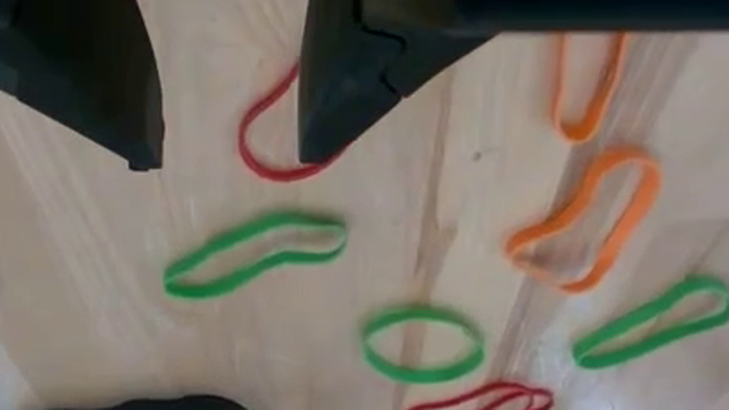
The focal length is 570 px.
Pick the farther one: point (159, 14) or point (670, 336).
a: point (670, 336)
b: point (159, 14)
a
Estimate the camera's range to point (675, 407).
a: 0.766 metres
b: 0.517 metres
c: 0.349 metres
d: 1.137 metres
c
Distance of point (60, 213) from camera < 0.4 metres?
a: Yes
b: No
a
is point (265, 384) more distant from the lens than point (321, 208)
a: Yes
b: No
a
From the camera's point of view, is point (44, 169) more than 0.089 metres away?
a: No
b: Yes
b
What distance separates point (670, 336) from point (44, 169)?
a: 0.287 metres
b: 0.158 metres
a
